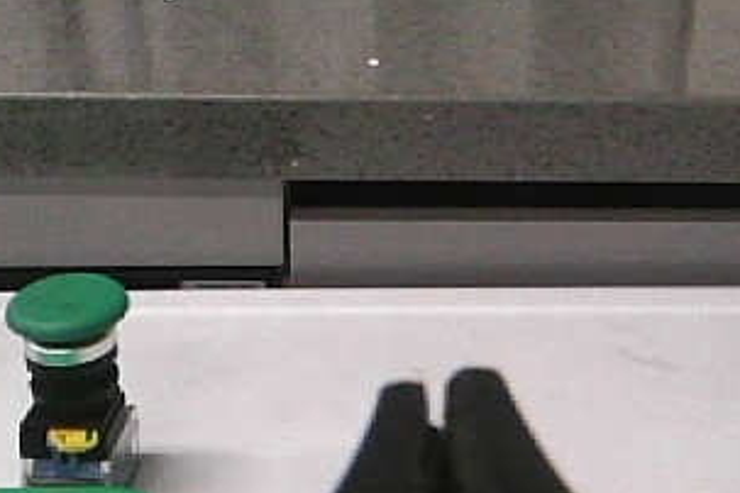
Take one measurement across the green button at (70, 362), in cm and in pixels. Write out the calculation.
Real size ≈ 6.8 cm
Edges: (65, 274), (77, 481)
Size in pixels = √((77 - 65)² + (481 - 274)²) = 207 px
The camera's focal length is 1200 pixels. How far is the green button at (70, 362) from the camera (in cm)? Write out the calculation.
Distance from the camera = focal length · real size / size in pixels = 1200 · 6.8 / 207 = 39.4 cm
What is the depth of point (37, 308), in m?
0.391
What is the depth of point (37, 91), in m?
0.521
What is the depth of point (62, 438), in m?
0.395
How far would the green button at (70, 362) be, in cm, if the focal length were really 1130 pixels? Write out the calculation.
Distance from the camera = focal length · real size / size in pixels = 1130 · 6.8 / 207 = 37.1 cm
